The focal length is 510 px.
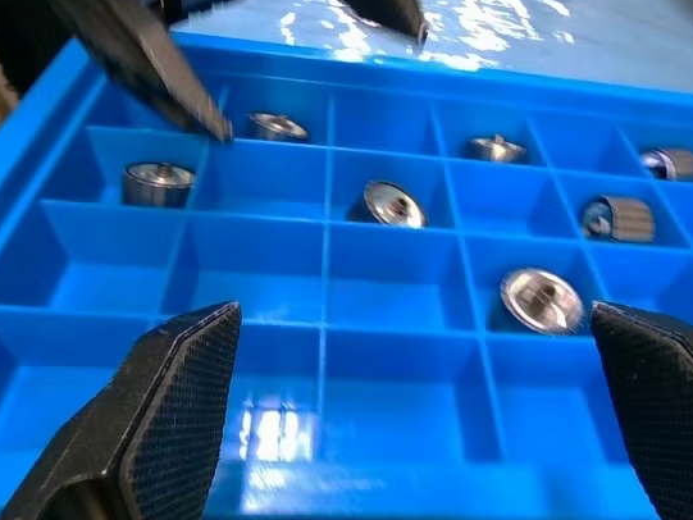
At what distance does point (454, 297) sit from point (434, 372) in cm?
3.5

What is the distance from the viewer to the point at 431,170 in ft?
0.768

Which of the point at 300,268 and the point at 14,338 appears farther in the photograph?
the point at 300,268

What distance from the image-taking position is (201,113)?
0.119 meters

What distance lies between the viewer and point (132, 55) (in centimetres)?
12.0

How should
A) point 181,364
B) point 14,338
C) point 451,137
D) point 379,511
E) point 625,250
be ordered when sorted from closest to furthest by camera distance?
point 181,364 → point 379,511 → point 14,338 → point 625,250 → point 451,137

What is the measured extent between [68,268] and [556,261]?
0.201 metres

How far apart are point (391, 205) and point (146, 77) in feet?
0.400

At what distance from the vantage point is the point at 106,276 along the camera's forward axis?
0.660ft

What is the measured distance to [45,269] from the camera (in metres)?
0.186

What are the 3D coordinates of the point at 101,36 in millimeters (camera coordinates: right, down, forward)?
(-60, -55, 124)

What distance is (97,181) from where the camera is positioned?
225 millimetres

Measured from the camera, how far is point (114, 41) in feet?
0.400

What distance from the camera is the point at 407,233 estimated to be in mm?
201

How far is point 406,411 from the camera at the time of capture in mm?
178

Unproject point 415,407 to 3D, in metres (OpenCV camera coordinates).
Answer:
(0.025, 0.053, 0.179)

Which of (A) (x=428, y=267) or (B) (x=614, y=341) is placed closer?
(B) (x=614, y=341)

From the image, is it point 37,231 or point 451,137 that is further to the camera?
point 451,137

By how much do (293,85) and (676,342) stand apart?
0.707 ft

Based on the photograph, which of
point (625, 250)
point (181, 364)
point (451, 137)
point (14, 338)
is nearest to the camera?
point (181, 364)

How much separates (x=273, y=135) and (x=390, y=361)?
0.416 feet

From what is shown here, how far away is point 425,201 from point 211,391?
0.579 feet

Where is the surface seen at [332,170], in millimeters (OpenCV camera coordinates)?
(-6, -41, 231)
